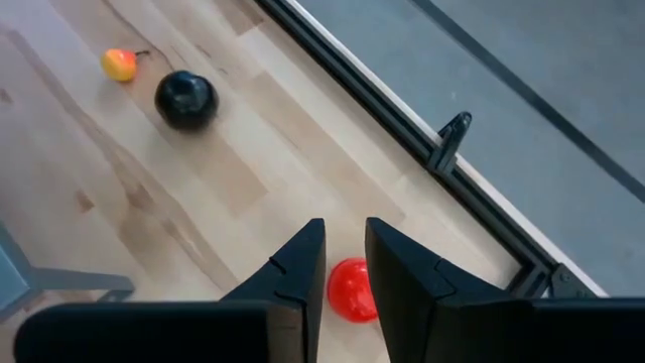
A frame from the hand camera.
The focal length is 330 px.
Suppose something hits the small orange fruit at pixel [117, 59] on the side next to the red ball. Does the small orange fruit at pixel [117, 59] move right or left in the image? left
Would tapping the small orange fruit at pixel [117, 59] from the right move it closer to the middle of the image? no
In image coordinates where y increases downward, which object has the smaller y value: the red ball or the small orange fruit at pixel [117, 59]? the small orange fruit
With a gradient filter shading the lower part of the frame, which of the red ball or the small orange fruit at pixel [117, 59] receives heavier shading? the red ball
